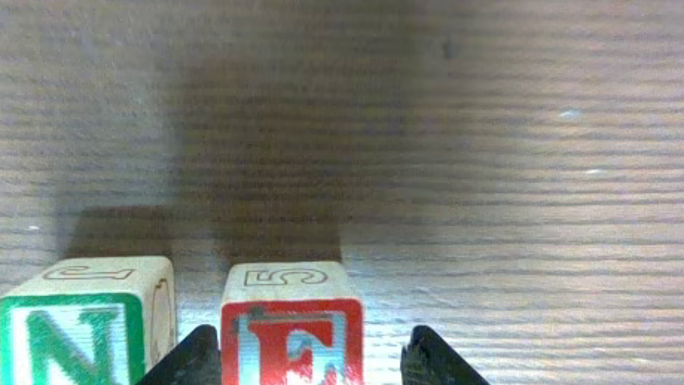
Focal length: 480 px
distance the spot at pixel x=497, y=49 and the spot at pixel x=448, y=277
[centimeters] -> Roughly 6.3 cm in a straight line.
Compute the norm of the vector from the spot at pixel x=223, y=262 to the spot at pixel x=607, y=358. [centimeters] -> Just about 11.4 cm.
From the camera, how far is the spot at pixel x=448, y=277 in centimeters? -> Roughly 13.6 cm from the viewpoint.
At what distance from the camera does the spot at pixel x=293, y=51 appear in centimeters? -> The spot at pixel x=293, y=51 sits about 12.3 cm away.
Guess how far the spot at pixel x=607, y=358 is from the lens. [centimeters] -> About 14.6 cm from the camera.
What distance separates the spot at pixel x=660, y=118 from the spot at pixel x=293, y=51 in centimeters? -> 10.4 cm or so.
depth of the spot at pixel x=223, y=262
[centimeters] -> Estimated at 12.7 cm.
